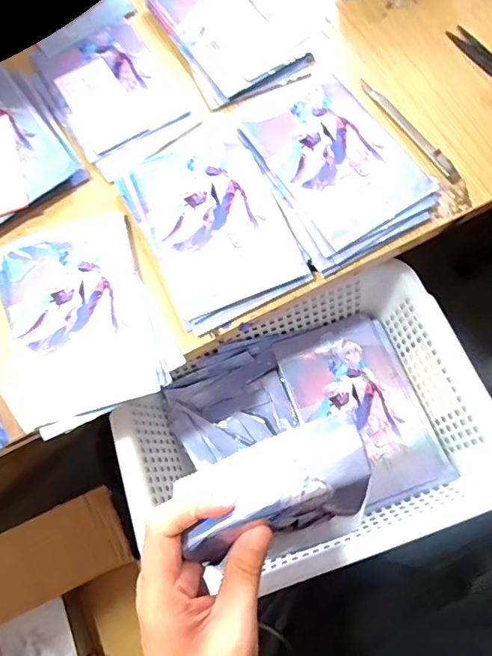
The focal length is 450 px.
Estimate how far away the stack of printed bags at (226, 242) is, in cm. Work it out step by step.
Opposite edges: (171, 146), (255, 308)
True size parallel to the image plane ≈ 17.4 cm
Apparent size = √((255 − 171)² + (308 − 146)²) = 182 px
Depth = focal length × true size / apparent size = 450 × 17.4 / 182 = 43.0 cm
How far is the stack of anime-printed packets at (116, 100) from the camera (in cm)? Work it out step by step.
Opposite edges: (38, 51), (120, 176)
True size parallel to the image plane ≈ 16.3 cm
Apparent size = √((120 − 38)² + (176 − 51)²) = 149 px
Depth = focal length × true size / apparent size = 450 × 16.3 / 149 = 49.2 cm
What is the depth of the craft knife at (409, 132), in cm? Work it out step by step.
Opposite edges: (361, 79), (459, 181)
True size parallel to the image plane ≈ 14.4 cm
Apparent size = √((459 − 361)² + (181 − 79)²) = 141 px
Depth = focal length × true size / apparent size = 450 × 14.4 / 141 = 46.0 cm
